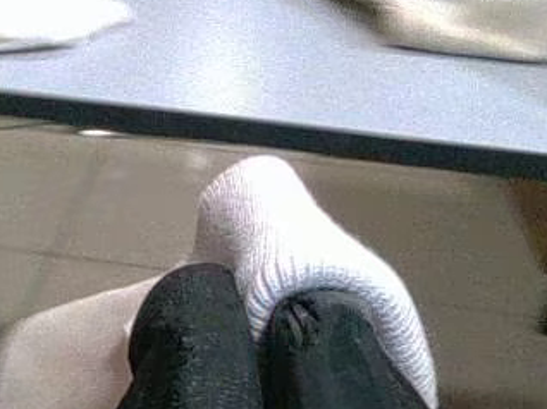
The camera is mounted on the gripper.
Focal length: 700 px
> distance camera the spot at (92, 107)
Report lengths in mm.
381 mm.
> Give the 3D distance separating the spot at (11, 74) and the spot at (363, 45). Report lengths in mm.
242 mm.
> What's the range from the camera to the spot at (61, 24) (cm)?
45.2 cm.
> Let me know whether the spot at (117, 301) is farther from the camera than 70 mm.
Yep.
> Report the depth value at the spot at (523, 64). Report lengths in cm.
50.3 cm.
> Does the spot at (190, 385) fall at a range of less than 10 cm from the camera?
Yep.
